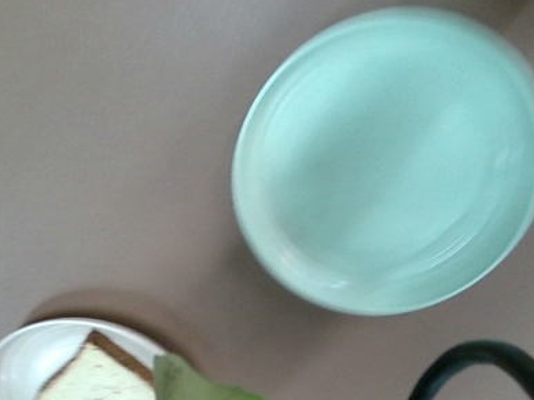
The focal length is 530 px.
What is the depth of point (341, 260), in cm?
39.0
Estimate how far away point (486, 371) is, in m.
0.440
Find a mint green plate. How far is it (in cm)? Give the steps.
Location: (393, 161)
Endpoints: (289, 57), (496, 264)
Apparent size = √((496 - 289)² + (264 - 57)²) = 293 px
Physical size ≈ 19.6 cm
Distance from the camera = focal length × physical size / apparent size = 530 × 19.6 / 293 = 35.5 cm
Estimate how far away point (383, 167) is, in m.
0.359
